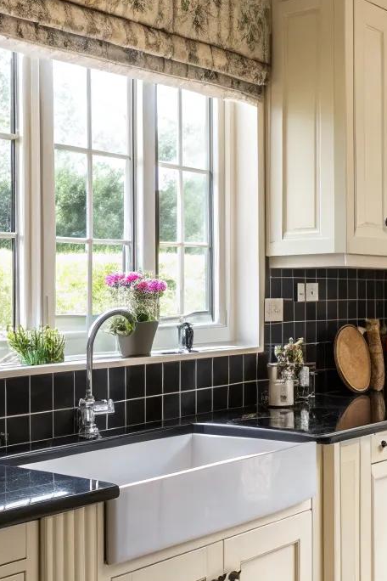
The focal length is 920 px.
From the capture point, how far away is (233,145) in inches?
138

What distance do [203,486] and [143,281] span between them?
0.86 meters

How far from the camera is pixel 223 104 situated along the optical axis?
349 centimetres

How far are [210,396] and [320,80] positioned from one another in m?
1.20

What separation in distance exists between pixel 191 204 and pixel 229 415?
2.57 ft

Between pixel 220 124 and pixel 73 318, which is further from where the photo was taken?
pixel 220 124

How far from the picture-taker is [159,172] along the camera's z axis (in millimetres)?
3236

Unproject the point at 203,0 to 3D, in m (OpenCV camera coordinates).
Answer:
(0.03, -0.97, 3.10)

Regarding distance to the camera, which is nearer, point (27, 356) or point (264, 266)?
point (27, 356)

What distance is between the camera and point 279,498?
2.58m

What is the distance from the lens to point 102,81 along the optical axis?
3.00 m

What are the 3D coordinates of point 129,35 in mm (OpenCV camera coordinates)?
(-197, -778, 2801)

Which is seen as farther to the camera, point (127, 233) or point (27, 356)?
point (127, 233)

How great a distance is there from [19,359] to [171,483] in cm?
71

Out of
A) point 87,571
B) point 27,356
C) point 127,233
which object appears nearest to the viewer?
point 87,571

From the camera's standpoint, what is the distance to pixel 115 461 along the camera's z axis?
2702mm

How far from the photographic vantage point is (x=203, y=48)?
311 cm

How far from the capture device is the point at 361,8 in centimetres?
341

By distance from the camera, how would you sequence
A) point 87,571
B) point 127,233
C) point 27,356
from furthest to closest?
point 127,233 > point 27,356 > point 87,571

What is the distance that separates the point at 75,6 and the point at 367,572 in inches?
77.8

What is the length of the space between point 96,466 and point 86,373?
27 centimetres

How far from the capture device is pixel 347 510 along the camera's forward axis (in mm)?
2900

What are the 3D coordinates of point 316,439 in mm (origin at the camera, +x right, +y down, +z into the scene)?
(359, 441, 2770)
